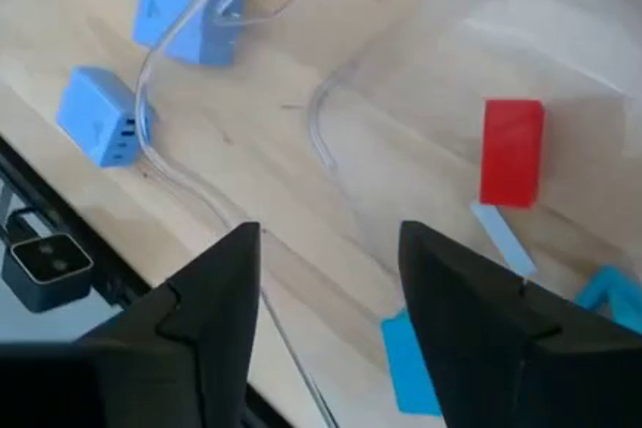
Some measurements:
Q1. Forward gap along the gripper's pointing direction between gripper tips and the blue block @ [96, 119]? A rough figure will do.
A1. Roughly 20 centimeters.

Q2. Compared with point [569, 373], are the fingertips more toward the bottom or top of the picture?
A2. The fingertips are nearer the top of the picture than point [569, 373].

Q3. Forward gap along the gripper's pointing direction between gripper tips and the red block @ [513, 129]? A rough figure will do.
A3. Roughly 6 centimeters.

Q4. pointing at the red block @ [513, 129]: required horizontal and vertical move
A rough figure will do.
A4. Go 7 centimeters right and 1 centimeter up.

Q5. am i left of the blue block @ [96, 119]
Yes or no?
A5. no

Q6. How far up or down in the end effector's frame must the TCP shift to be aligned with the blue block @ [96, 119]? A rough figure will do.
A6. It's 3 centimeters down in the gripper's frame.

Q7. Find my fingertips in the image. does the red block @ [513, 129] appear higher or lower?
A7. The red block @ [513, 129] is higher in the image.

